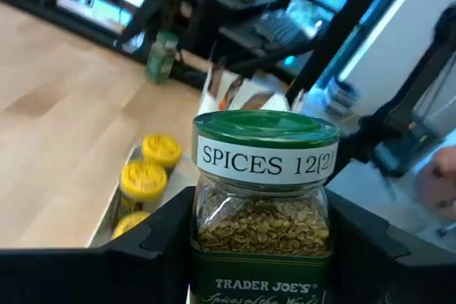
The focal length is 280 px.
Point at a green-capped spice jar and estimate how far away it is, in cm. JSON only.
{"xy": [261, 192], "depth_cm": 7.6}
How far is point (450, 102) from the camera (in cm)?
272.1
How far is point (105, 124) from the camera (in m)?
0.487
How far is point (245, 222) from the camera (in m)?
0.076
